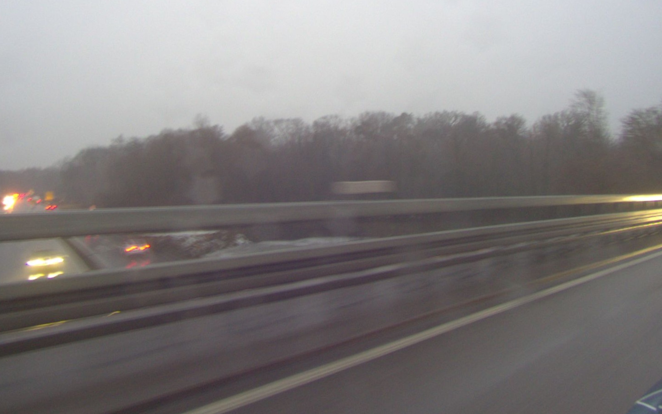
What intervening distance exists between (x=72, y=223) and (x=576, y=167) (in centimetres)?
2550

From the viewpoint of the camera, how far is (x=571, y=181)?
26049mm

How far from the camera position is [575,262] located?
8.69 m

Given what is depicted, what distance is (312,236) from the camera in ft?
21.2

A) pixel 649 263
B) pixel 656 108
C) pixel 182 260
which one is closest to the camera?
pixel 649 263

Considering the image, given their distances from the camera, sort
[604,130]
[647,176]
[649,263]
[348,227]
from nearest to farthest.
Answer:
1. [348,227]
2. [649,263]
3. [647,176]
4. [604,130]

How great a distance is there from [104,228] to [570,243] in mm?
10859

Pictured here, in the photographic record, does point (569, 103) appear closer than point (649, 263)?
No

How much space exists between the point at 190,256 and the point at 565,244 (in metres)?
40.5

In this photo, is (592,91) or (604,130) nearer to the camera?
(604,130)

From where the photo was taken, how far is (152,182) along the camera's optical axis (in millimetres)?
3587

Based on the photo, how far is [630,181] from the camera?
81.7 ft

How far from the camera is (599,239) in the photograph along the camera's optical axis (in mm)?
12267

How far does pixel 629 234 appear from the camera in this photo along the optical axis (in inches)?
520

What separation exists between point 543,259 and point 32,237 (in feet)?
28.0

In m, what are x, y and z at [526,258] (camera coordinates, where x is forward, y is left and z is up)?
(8.82, -3.50, -0.89)

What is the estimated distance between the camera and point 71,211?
319 centimetres

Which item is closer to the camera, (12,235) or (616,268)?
(12,235)

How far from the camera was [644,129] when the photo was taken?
3458 centimetres

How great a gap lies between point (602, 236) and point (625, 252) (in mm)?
2413

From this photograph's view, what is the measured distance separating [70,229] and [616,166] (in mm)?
30766

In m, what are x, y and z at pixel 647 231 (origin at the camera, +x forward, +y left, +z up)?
(15.03, -9.54, -0.67)

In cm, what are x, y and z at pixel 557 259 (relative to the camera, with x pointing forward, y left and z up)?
(897, -412, -90)
